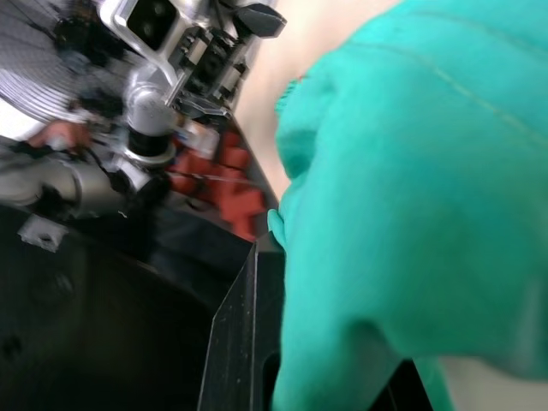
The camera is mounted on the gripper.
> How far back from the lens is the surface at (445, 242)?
About 3.1in.
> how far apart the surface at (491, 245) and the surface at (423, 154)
About 1.2in.
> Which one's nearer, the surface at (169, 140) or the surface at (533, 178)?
The surface at (533, 178).
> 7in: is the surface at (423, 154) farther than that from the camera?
No.
